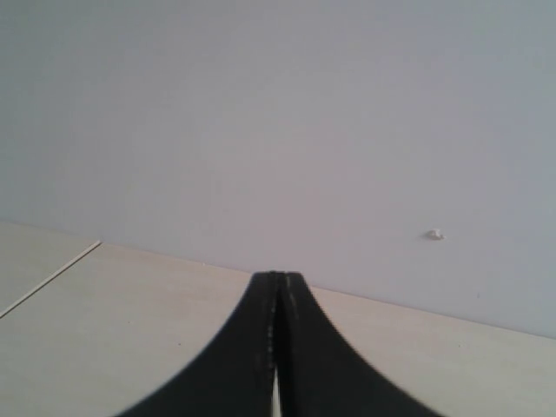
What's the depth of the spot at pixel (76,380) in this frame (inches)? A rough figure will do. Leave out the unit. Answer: 17
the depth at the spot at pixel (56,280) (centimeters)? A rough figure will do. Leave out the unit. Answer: 59
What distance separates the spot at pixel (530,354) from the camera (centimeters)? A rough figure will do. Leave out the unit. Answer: 56
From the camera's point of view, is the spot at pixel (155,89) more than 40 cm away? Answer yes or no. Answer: yes
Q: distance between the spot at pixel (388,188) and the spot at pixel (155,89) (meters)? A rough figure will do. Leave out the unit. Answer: 0.34
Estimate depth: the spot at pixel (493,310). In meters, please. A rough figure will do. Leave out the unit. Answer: 0.60
